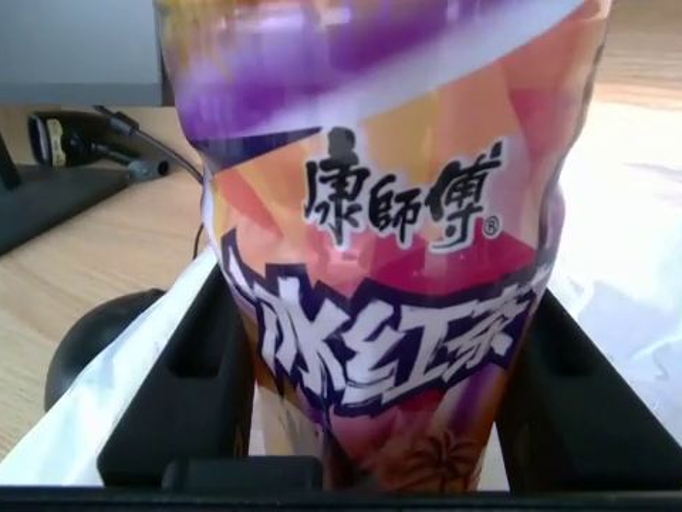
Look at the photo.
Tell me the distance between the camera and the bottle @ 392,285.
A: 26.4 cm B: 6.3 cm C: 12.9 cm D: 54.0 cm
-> B: 6.3 cm
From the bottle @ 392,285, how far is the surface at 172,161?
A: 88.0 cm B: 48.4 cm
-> B: 48.4 cm
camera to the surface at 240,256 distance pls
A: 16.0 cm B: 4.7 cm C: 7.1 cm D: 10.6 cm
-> C: 7.1 cm
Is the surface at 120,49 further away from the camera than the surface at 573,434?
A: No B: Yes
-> B: Yes
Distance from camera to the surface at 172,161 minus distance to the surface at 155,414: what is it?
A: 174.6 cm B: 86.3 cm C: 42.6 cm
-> C: 42.6 cm
